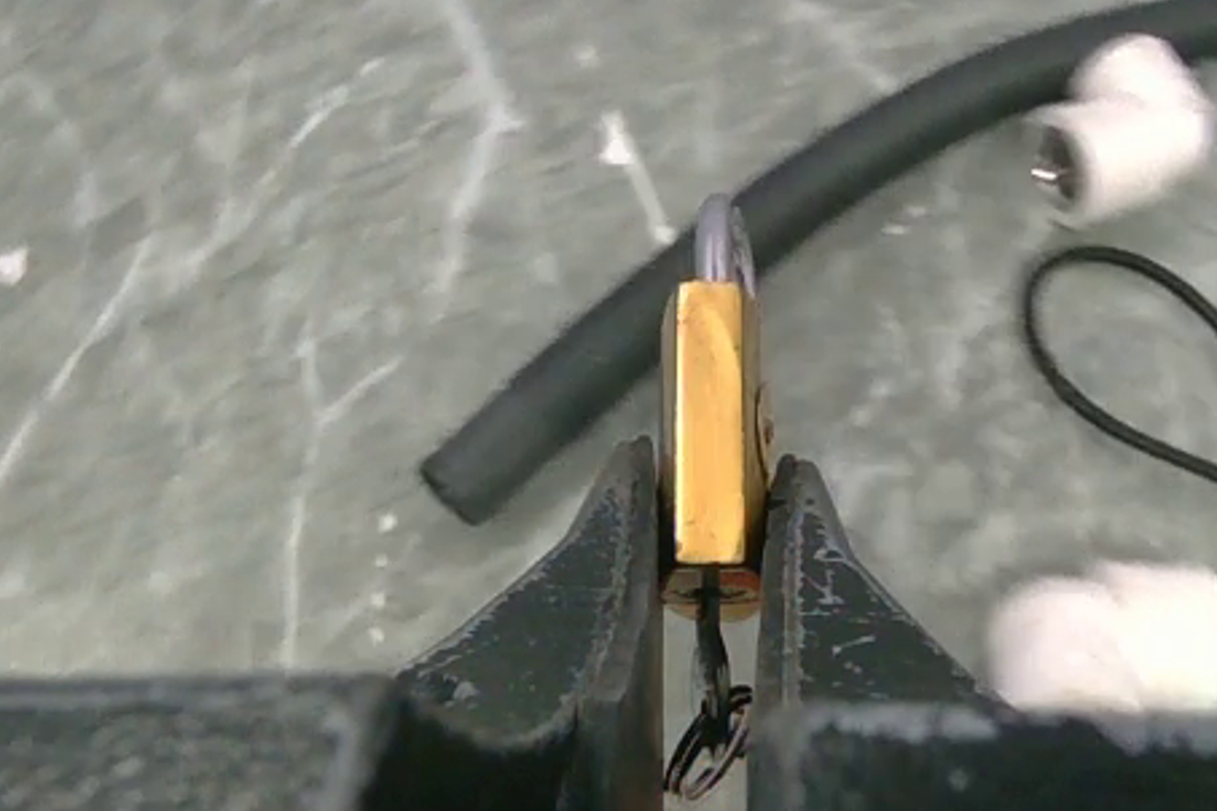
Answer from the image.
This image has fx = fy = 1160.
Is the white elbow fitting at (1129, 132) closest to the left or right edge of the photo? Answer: right
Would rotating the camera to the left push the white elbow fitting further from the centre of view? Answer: yes
